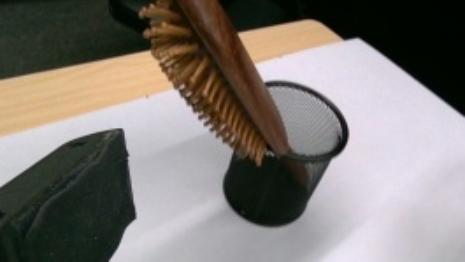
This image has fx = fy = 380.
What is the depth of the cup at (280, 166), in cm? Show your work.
Real size: about 12.7 cm
Edges: (253, 222), (316, 93)
Apparent size = sqrt((316 - 253)^2 + (222 - 93)^2) = 144 px
Distance = focal length * real size / apparent size = 380 * 12.7 / 144 = 33.5 cm
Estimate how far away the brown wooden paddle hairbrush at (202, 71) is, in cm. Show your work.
Real size: about 3.8 cm
Edges: (176, 87), (243, 47)
Apparent size = sqrt((243 - 176)^2 + (87 - 47)^2) = 78 px
Distance = focal length * real size / apparent size = 380 * 3.8 / 78 = 18.5 cm
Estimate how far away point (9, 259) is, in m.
0.057
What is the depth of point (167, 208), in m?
0.324
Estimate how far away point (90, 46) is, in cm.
144.9
